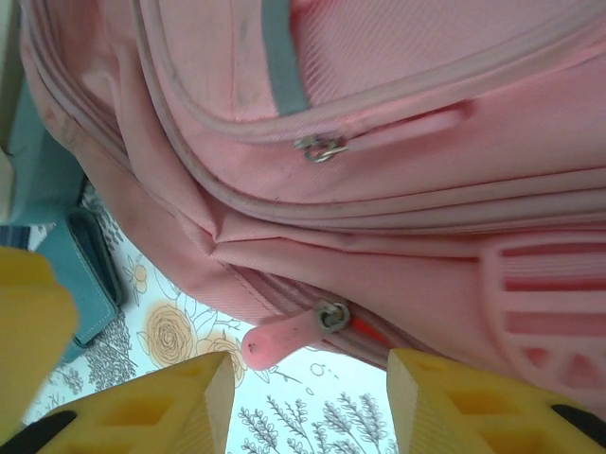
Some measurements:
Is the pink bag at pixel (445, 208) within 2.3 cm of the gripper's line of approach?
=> No
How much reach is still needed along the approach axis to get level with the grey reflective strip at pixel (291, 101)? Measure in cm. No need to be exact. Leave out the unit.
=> 4
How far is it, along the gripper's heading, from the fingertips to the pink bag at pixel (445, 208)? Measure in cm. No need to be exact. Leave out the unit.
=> 2
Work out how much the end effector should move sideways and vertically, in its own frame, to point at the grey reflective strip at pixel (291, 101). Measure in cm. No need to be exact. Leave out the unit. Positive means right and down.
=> -1, -6
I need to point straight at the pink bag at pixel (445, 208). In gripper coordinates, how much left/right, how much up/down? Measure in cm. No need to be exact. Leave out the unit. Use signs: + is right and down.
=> 4, -3
